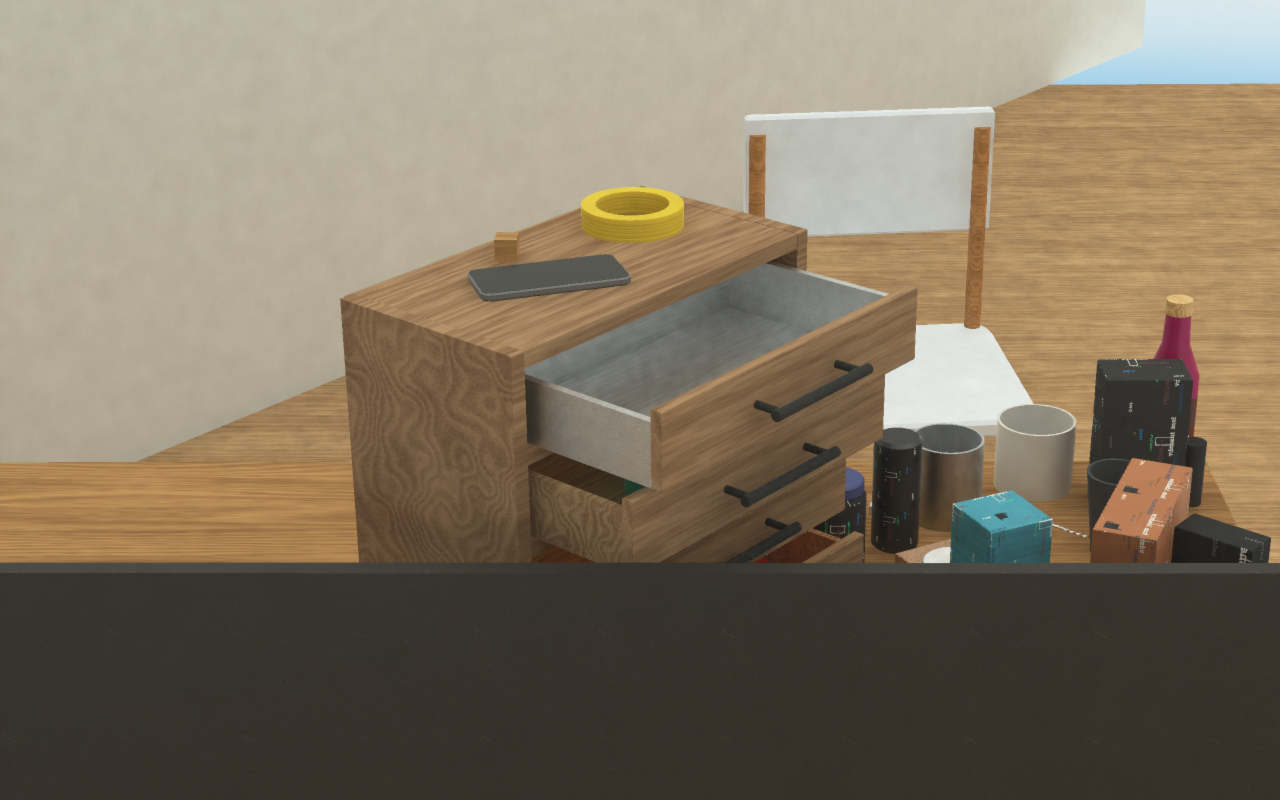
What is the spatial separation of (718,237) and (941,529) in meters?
0.49

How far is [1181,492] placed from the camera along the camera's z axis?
6.975 ft

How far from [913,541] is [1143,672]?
0.51 metres

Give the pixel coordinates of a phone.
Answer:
(548, 277)

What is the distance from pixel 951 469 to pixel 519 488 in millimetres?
652

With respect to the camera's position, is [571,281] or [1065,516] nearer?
[571,281]

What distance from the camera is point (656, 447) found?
1.91 metres

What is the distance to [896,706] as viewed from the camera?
6.555ft

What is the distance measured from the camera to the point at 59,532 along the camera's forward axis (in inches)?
99.76

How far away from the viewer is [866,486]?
8.587ft

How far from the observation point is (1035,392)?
4.73 m

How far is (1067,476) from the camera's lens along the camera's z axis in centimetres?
257.9

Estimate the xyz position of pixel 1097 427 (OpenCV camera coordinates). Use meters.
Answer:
(0.522, 0.031, 2.523)

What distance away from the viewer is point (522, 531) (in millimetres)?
2032

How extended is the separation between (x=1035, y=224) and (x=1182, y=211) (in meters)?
0.41

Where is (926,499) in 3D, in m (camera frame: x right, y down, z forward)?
(0.324, 0.113, 2.501)

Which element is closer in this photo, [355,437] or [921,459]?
[355,437]

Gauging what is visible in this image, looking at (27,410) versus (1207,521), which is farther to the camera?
(27,410)
